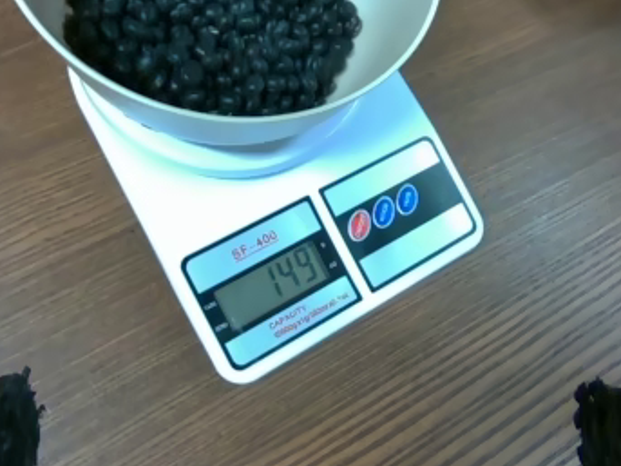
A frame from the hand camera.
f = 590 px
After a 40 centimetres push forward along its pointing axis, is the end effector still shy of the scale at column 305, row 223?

no

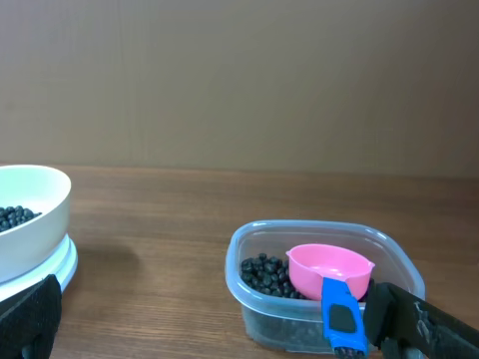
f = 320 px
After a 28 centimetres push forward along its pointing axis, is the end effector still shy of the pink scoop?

no

